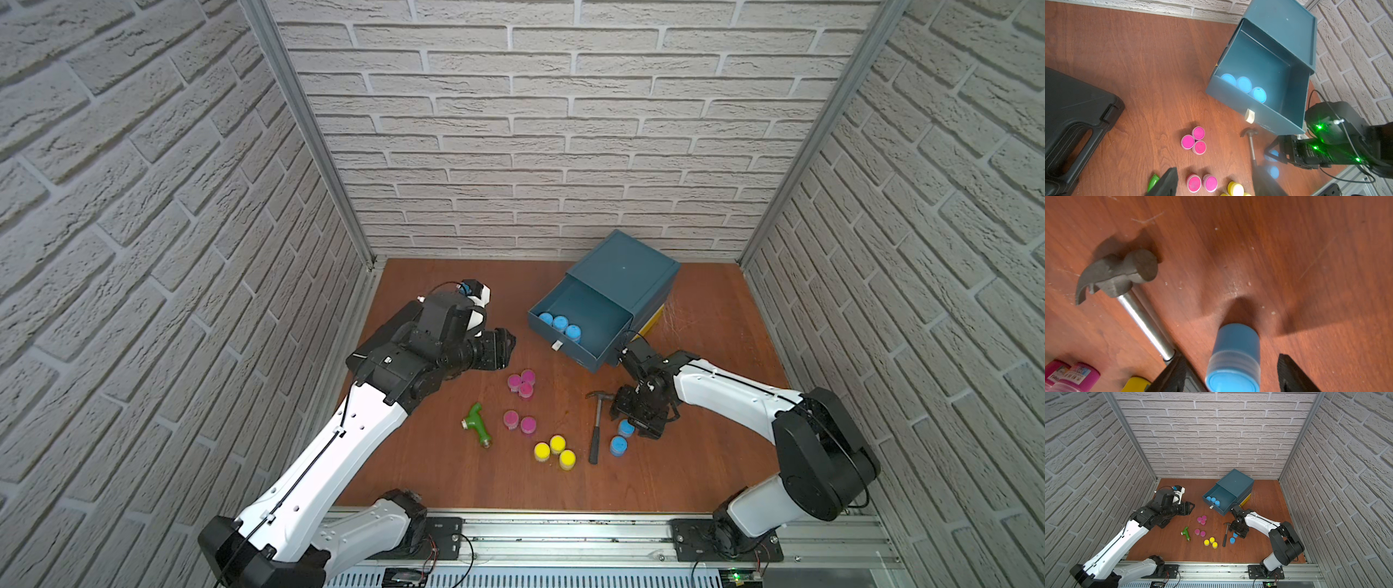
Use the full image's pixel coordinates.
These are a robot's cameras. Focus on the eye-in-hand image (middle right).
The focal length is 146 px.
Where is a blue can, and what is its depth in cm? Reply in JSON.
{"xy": [1235, 356], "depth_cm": 8.2}
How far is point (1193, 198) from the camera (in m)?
0.067
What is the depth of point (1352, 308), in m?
0.083
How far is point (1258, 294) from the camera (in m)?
0.088
